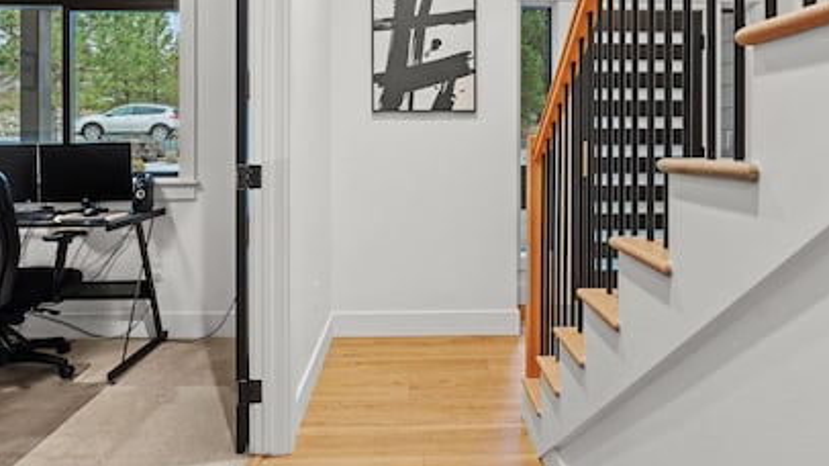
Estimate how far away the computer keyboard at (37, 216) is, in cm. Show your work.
Edges: (15, 217), (54, 215)
Physical size ≈ 19.7 cm
Size in the image = √((54 - 15)² + (217 - 215)²) = 39 px
Focal length ≈ 680 px
Distance = focal length · physical size / size in the image = 680 · 19.7 / 39 = 343.5 cm
